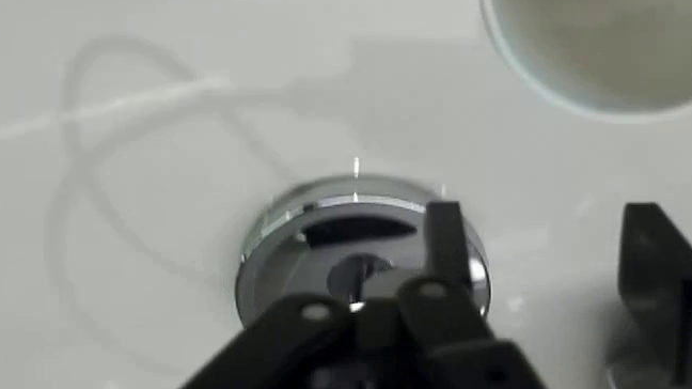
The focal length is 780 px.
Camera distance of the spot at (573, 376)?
0.440 m

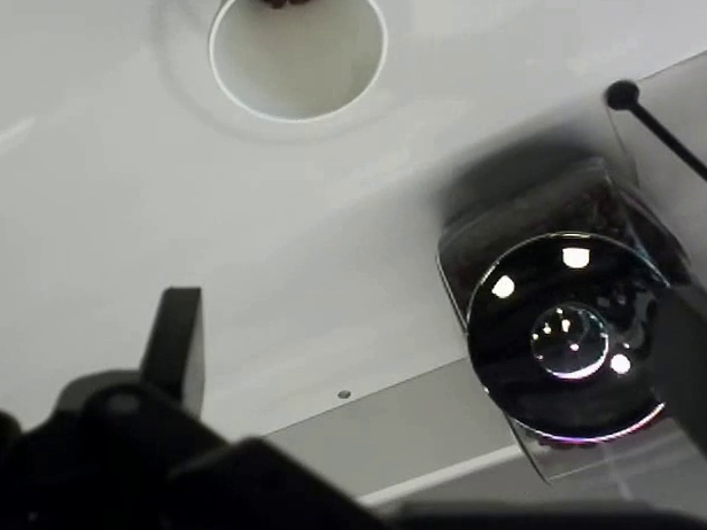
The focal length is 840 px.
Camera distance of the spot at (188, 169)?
0.592 m

